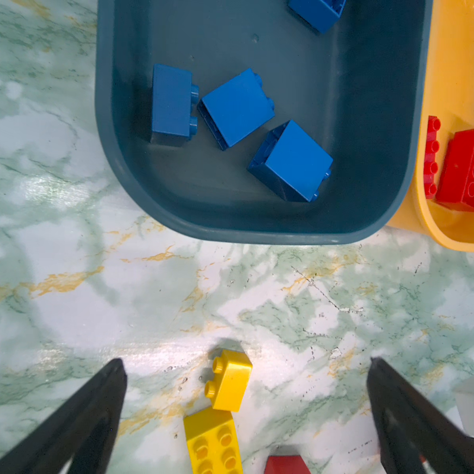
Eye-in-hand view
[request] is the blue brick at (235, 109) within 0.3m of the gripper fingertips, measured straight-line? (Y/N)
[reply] Y.
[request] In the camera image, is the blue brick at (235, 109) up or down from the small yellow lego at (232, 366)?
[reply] up
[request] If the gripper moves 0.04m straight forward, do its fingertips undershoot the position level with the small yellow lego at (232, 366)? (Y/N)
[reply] Y.
